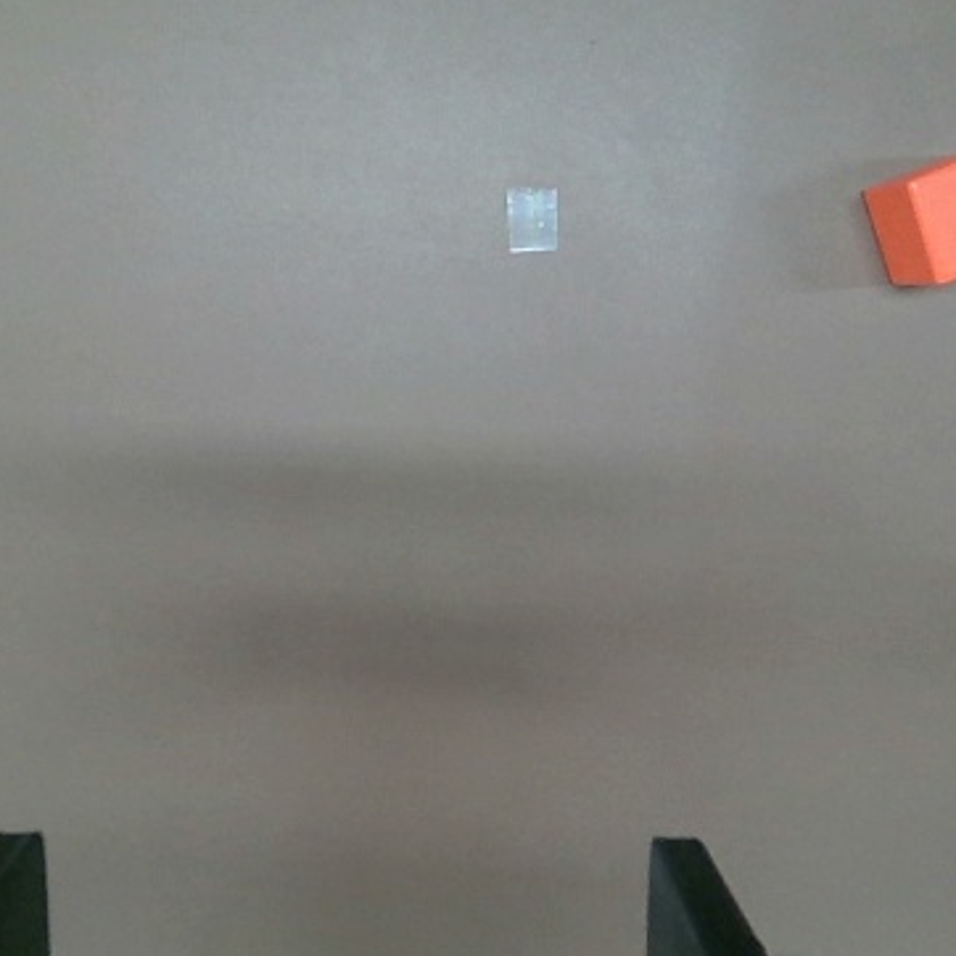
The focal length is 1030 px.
- Fingertips to the red block, what's the distance?
[a] 19.5cm
[b] 42.1cm
- b
